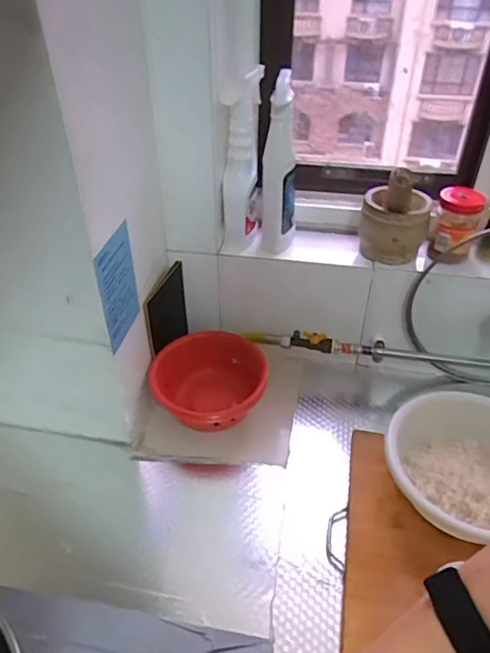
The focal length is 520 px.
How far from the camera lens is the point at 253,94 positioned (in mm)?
757

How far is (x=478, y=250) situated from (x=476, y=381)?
0.24 m

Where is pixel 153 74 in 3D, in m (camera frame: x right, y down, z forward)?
(-0.124, -0.342, 0.699)

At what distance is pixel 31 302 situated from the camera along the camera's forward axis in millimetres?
677

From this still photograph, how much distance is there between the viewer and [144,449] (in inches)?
31.47

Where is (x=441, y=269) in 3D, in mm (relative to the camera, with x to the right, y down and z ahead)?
(303, -87, 796)

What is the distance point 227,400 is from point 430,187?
0.52m

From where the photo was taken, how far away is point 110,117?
0.75 meters

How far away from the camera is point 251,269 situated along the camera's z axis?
0.85 meters

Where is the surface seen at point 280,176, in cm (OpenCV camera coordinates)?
(5.3, -22.4, 76.7)

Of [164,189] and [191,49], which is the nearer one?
[191,49]

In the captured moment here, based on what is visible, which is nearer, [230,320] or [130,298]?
[130,298]

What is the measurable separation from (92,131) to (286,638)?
0.72 metres

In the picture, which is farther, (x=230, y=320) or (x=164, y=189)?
(x=230, y=320)

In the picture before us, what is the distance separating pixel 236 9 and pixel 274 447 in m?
0.75

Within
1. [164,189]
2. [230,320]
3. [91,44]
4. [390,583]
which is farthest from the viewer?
[230,320]

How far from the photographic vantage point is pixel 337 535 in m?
0.69

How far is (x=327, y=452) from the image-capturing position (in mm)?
797

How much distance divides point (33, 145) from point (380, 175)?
1.855ft

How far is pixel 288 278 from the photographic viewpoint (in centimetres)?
85.0

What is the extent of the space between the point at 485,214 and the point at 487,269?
0.09 meters

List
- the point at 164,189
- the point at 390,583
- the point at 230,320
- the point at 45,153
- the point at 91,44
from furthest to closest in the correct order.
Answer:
the point at 230,320, the point at 164,189, the point at 91,44, the point at 390,583, the point at 45,153

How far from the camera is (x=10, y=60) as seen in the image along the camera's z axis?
0.47 meters
